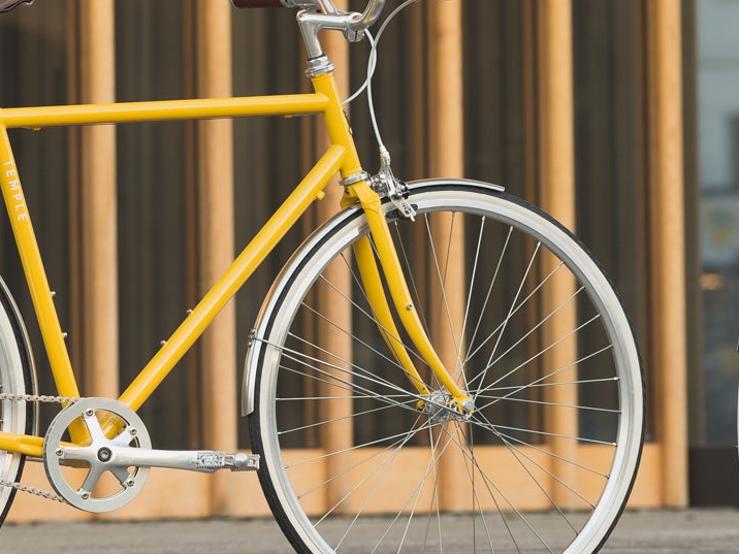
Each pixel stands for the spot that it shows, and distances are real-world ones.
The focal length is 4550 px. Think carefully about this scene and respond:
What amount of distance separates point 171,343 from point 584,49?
862 centimetres

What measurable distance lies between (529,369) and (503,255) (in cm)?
675

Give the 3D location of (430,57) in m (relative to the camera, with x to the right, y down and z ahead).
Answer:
(0.23, -0.82, 17.00)

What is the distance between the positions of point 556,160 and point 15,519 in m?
2.52

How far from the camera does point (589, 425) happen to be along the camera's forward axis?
16.9 meters

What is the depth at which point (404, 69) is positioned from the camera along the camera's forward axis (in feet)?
56.2

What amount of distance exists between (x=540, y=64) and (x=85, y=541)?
358cm

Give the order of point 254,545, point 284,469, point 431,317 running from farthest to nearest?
point 254,545 > point 431,317 > point 284,469

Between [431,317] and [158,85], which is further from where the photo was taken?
[158,85]

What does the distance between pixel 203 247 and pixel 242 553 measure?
3336 millimetres

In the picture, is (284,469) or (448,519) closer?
(284,469)

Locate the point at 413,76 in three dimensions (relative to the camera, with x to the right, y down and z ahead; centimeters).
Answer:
(16, -75, 1711)

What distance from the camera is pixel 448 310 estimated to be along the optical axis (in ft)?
33.2

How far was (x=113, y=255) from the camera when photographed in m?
16.1

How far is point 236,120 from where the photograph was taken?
662 inches

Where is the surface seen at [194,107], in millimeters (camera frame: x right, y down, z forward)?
(-349, -338, 9093)

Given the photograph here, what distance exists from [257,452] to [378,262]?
0.56 m

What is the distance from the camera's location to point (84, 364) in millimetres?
16163

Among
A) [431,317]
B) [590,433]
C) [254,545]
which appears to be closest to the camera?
[431,317]

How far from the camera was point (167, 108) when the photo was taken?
9024 mm

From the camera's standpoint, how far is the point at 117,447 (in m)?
8.62

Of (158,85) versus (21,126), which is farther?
(158,85)

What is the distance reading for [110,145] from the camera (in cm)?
1610
